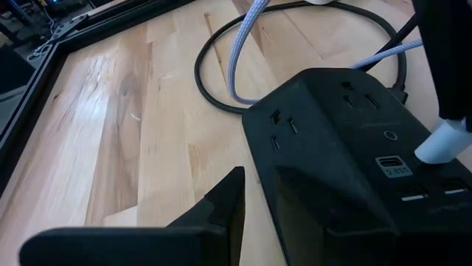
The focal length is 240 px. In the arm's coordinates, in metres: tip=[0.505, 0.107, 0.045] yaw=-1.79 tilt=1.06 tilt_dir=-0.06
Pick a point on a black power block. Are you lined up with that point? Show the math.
Black power block: at (332, 148)
Going straight down, the gripper lands at: (278, 218)
Error right in the image ≈ 0.032 m
Error up in the image ≈ 0.000 m
Image right, in the arm's axes = (cos(yaw), sin(yaw)) = (cos(-1.79), sin(-1.79)) = (-0.217, -0.976)
Image up, in the arm's axes = (-sin(yaw), cos(yaw)) = (0.976, -0.217)
Move = error right × image right + error up × image up = 0.032 × (-0.217, -0.976) + 0.000 × (0.976, -0.217) = (-0.007, -0.031) m
Target = tip + move = (0.505, 0.107) + (-0.007, -0.031) = (0.498, 0.076) m
Length of the move = √((-0.007)² + (-0.031)²) = 0.032 m
Lined up (within 0.02 m)? 0.032 ≥ 0.02, so no
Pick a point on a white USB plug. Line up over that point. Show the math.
White USB plug: at (442, 142)
Going straight down, the gripper lands at: (278, 218)
Error right in the image ≈ 0.067 m
Error up in the image ≈ -0.006 m (measured parallel to the ground, though from here the point appears above the landing spot)
Image right, in the arm's axes = (cos(yaw), sin(yaw)) = (cos(-1.79), sin(-1.79)) = (-0.217, -0.976)
Image up, in the arm's axes = (-sin(yaw), cos(yaw)) = (0.976, -0.217)
Move = error right × image right + error up × image up = 0.067 × (-0.217, -0.976) + (-0.006) × (0.976, -0.217) = (-0.020, -0.064) m
Target = tip + move = (0.505, 0.107) + (-0.020, -0.064) = (0.485, 0.043) m
Length of the move = √((-0.020)² + (-0.064)²) = 0.067 m
Already lined up (within 0.02 m)? 0.067 ≥ 0.02, so no
